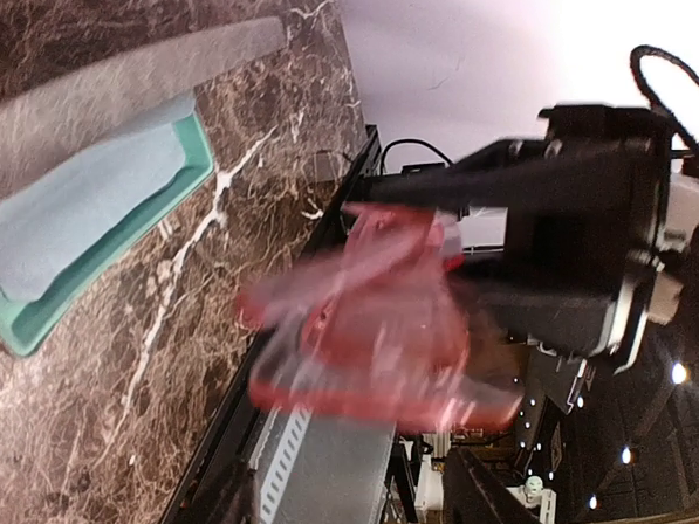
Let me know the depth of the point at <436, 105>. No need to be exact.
approximately 66 cm
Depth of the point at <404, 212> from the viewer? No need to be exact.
approximately 11 cm
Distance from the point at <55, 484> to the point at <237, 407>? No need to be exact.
approximately 15 cm
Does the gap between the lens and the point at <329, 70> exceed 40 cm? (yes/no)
yes
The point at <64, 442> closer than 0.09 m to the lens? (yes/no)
no
